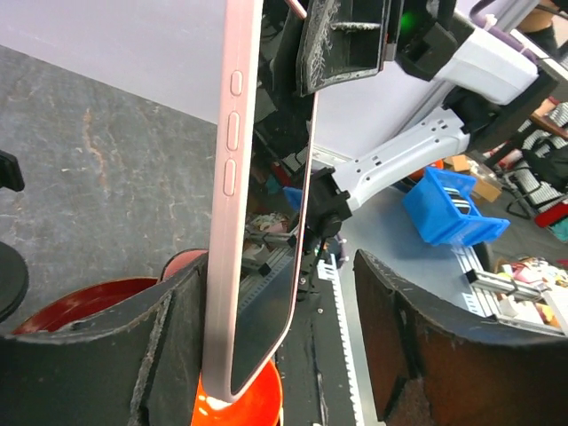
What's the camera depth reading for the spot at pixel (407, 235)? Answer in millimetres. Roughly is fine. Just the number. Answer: 806
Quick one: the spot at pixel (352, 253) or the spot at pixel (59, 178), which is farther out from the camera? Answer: spot at pixel (352, 253)
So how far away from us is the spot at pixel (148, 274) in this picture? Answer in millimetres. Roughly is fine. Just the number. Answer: 457
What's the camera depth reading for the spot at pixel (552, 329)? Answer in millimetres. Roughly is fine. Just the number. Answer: 826
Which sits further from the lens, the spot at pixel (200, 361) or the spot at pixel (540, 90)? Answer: spot at pixel (540, 90)
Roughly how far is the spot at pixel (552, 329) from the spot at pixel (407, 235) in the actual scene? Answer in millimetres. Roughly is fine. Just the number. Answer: 424
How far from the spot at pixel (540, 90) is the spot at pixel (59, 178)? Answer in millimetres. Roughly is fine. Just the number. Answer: 637
